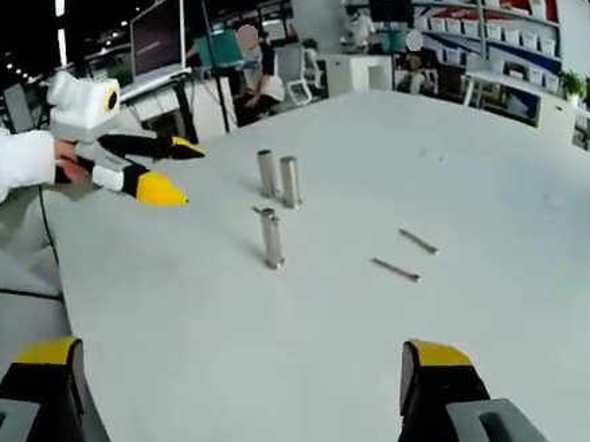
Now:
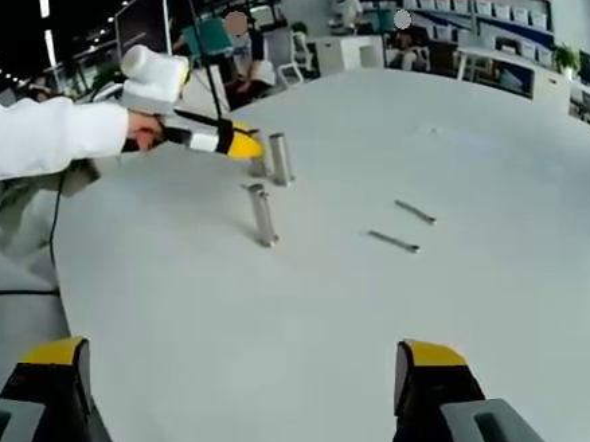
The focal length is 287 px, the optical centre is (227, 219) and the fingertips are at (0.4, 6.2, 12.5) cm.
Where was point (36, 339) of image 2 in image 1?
[39, 342]
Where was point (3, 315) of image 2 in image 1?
[6, 316]
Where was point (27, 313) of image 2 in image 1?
[30, 316]
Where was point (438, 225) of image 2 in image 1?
[440, 254]
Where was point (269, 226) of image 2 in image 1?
[277, 249]
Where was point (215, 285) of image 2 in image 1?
[221, 303]
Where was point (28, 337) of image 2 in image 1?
[29, 339]
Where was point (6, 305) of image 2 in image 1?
[9, 306]
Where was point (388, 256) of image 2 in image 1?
[390, 284]
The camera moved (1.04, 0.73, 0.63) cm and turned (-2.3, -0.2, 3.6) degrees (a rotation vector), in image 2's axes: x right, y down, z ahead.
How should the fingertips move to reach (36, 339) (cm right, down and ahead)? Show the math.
In image 1: (39, 342)
Lens distortion: too large to triangulate
Depth ≈ 22.7 cm
Right of the camera ≈ -19.6 cm
Down from the camera ≈ 12.3 cm
Offset = (right, down, depth) - fingertips = (-19.6, 12.3, 22.7) - (0.4, 6.2, 12.5) = (-20.0, 6.1, 10.2) cm
Between the fingers? no
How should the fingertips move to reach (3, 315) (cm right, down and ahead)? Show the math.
In image 1: (6, 316)
Lens distortion: too large to triangulate
Depth ≈ 21.3 cm
Right of the camera ≈ -22.9 cm
Down from the camera ≈ 9.7 cm
Offset = (right, down, depth) - fingertips = (-22.9, 9.7, 21.3) - (0.4, 6.2, 12.5) = (-23.3, 3.5, 8.8) cm
Between the fingers? no
